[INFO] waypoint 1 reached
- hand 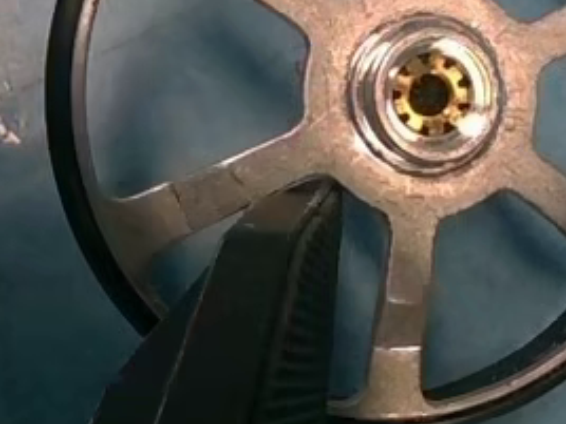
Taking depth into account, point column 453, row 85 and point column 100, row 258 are 1.8 inches apart.
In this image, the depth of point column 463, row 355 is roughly 4.9 inches.
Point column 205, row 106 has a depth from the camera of 4.8 inches.
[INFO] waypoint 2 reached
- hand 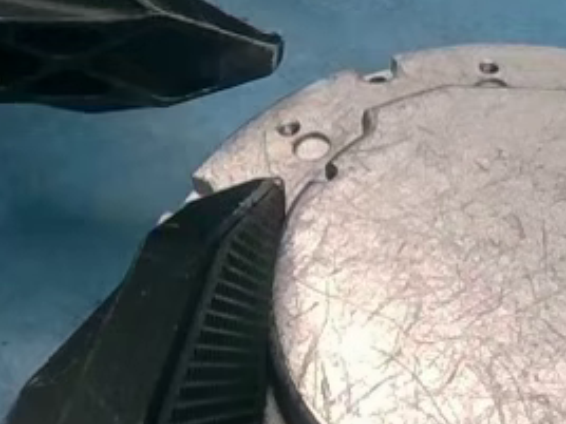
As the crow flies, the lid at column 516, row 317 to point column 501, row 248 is 0.4 inches.
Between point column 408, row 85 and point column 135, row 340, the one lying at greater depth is point column 408, row 85.
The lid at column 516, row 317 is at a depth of 3.5 inches.
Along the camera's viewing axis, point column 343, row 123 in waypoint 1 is 3.8 inches out.
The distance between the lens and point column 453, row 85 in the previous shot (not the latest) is 3.8 inches.
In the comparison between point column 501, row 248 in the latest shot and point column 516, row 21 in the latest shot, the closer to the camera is point column 501, row 248 in the latest shot.
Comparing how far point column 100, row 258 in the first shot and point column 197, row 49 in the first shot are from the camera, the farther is point column 197, row 49 in the first shot.
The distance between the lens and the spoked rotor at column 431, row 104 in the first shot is 3.8 inches.
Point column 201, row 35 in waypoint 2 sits 4.7 inches from the camera.
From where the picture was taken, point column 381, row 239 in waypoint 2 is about 3.9 inches away.
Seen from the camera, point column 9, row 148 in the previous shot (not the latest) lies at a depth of 4.7 inches.
